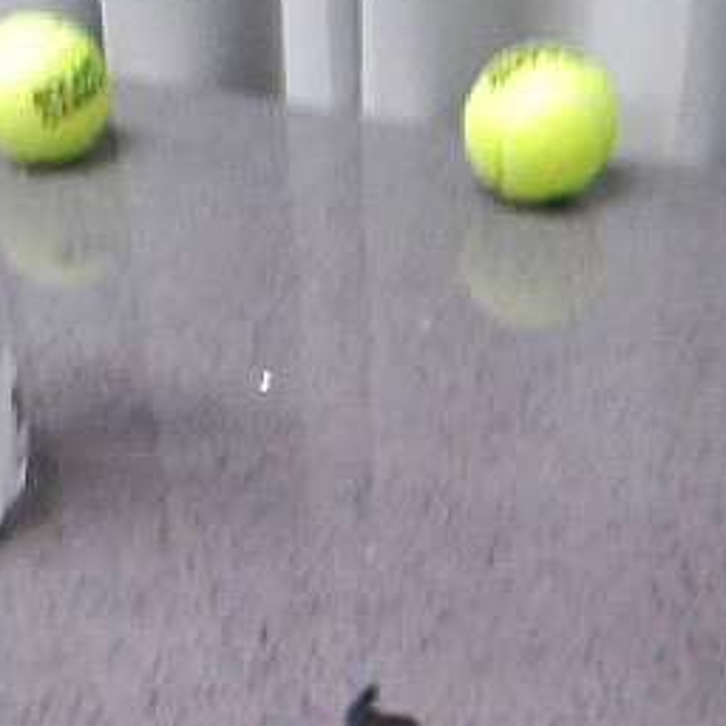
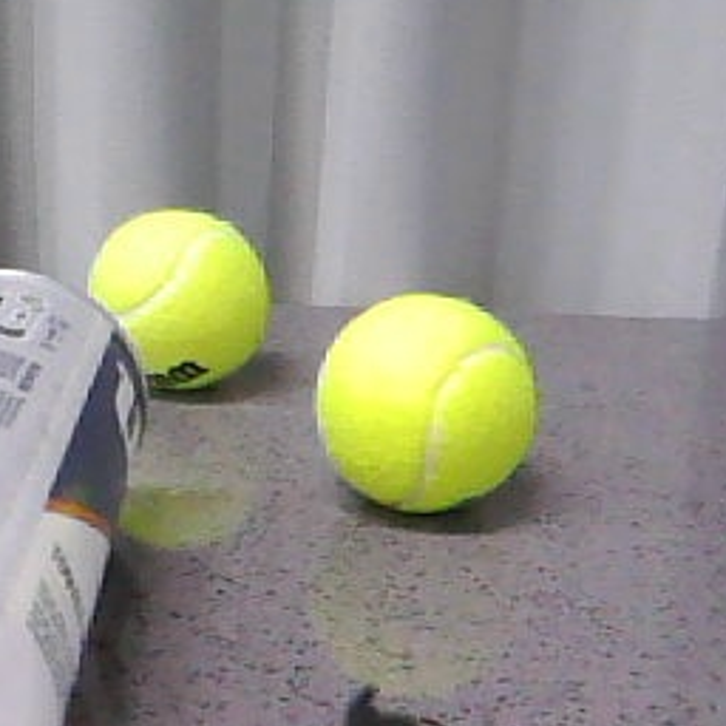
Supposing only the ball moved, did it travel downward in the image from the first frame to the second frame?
Yes
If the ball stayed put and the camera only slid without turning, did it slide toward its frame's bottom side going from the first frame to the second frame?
No
